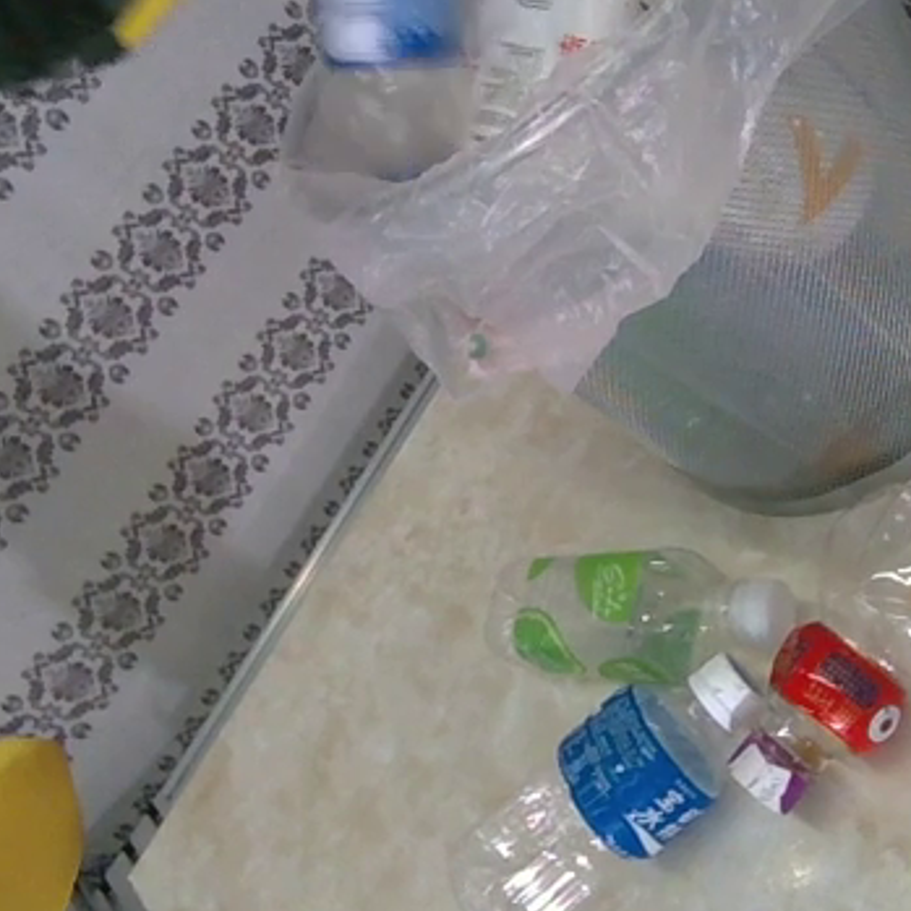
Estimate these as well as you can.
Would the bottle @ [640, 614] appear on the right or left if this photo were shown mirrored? left
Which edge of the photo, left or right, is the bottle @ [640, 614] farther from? left
